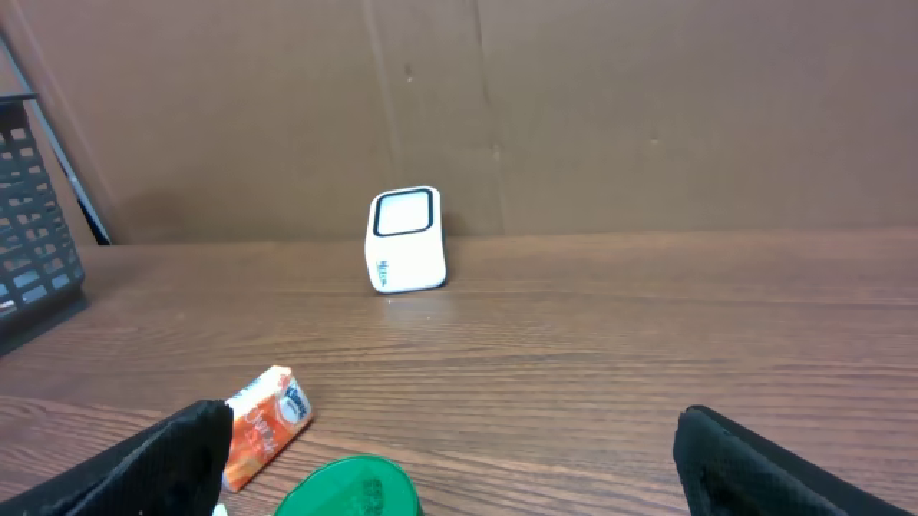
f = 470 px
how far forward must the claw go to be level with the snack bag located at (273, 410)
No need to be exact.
19 centimeters

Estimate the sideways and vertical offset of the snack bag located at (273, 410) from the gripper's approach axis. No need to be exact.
Left: 13 centimeters and down: 17 centimeters

